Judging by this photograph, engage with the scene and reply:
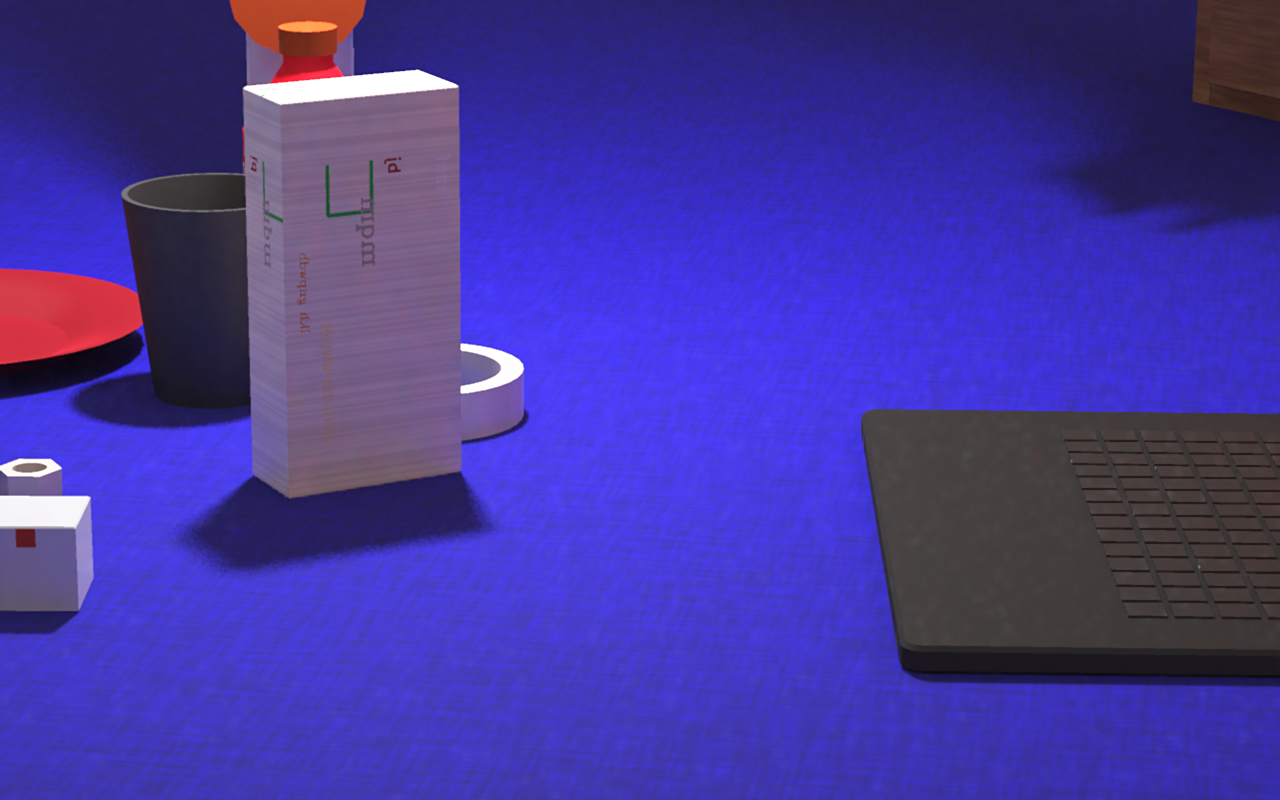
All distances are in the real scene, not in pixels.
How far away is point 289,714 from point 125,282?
2.259ft

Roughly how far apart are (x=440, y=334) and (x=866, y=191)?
664mm

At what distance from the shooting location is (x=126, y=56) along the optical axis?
263.1 cm

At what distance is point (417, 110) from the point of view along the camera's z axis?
1552 millimetres

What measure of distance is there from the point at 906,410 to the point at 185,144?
80.1cm

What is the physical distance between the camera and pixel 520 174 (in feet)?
7.343

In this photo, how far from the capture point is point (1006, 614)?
139.2 cm

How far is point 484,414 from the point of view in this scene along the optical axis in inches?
65.53

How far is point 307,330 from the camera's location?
5.092 ft

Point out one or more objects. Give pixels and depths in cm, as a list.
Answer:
- nut (31, 478): 155.6 cm

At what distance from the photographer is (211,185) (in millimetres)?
1751

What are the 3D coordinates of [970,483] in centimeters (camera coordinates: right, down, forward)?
(15.1, 3.8, 156.2)

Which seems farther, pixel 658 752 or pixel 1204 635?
pixel 1204 635

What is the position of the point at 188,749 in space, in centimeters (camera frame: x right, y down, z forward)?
(-16.9, 13.1, 127.7)

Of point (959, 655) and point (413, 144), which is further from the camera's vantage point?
point (413, 144)

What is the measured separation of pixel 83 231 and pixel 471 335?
341mm

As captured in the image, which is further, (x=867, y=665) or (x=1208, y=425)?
(x=1208, y=425)

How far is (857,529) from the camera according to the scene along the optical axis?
5.033 ft
